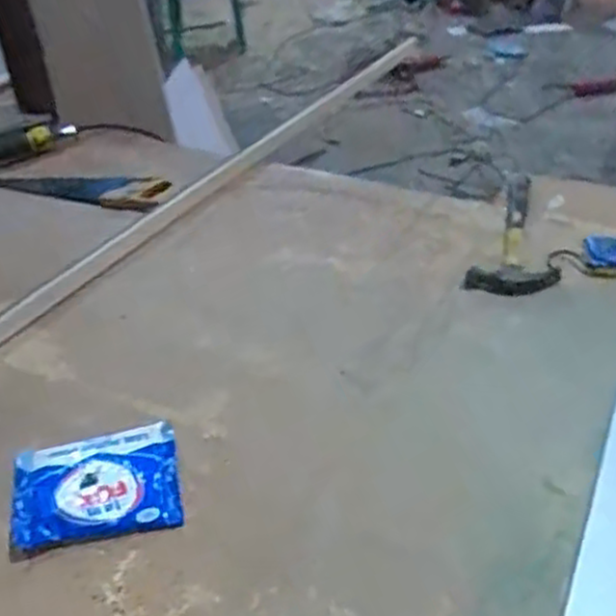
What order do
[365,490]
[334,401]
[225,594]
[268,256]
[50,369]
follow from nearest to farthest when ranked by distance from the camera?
[225,594] < [365,490] < [334,401] < [50,369] < [268,256]

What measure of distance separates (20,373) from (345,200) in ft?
2.072

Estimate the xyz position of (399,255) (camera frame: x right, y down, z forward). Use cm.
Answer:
(14.7, -8.4, 122.9)

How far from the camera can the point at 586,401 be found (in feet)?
2.907

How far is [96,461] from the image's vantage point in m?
0.869

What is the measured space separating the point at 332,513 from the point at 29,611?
0.317 metres

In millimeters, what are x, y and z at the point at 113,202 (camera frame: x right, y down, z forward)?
(-356, -192, 1386)

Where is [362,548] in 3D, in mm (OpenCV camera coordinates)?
(56, 246, 780)

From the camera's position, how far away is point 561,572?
28.99 inches

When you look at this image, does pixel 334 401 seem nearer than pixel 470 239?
Yes

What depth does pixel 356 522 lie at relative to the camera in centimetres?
80.4

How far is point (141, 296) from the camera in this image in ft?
3.780

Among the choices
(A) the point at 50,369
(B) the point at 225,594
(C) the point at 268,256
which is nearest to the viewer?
(B) the point at 225,594

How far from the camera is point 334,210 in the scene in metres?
1.353

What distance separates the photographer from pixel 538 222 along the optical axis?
126.5 cm

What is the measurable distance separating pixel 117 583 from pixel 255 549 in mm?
144

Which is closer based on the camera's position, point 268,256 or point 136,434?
point 136,434

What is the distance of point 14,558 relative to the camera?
0.786 m

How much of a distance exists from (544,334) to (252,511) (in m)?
0.437

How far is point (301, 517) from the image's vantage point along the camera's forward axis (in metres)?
0.817

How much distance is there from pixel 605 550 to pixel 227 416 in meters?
0.446

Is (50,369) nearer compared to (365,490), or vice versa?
(365,490)
